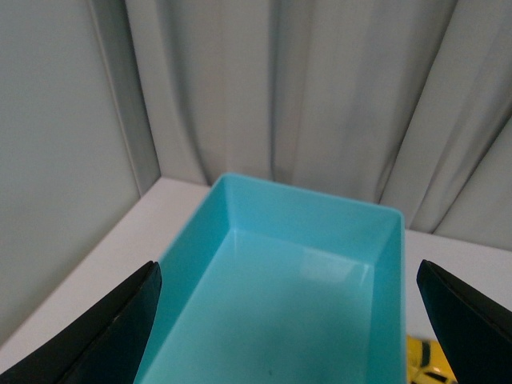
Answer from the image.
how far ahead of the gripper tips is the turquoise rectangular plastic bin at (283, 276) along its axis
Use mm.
238 mm.
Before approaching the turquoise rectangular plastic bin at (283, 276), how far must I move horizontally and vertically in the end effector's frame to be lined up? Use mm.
Right: 28 mm, then down: 236 mm.
